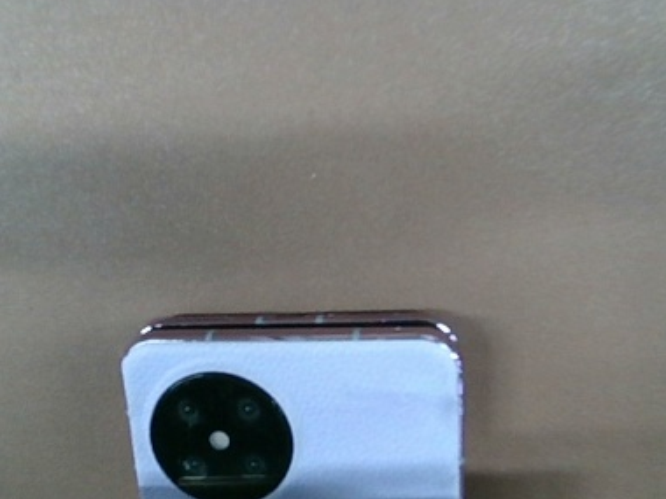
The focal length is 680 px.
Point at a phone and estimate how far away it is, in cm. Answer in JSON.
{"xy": [297, 436], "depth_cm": 13.9}
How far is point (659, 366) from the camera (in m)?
0.14
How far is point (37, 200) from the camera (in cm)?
15.0
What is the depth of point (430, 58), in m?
0.14
